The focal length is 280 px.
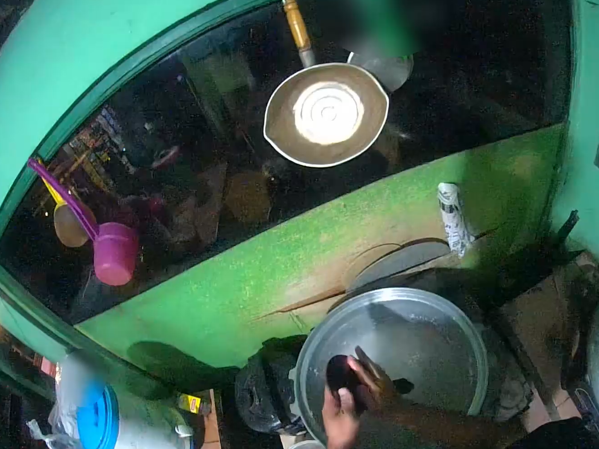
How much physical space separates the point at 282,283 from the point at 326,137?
0.443 metres

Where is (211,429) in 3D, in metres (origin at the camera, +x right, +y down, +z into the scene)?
(-0.340, 0.693, 0.741)

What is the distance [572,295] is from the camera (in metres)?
0.573

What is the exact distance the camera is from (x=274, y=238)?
0.675 m

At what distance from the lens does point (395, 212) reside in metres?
0.707

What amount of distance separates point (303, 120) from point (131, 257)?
0.439m

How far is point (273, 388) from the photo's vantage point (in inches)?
28.64

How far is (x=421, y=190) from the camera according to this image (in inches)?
26.53

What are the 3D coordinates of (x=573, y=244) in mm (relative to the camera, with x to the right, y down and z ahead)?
(1143, 54, 741)

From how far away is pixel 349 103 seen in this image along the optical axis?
0.475 m

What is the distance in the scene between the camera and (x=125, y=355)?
1.014 meters

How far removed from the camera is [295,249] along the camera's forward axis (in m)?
0.706

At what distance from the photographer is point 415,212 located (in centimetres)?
72.0

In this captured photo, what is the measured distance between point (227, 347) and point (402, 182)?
0.860 m

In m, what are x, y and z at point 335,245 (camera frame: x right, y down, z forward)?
(0.096, 0.057, 0.733)
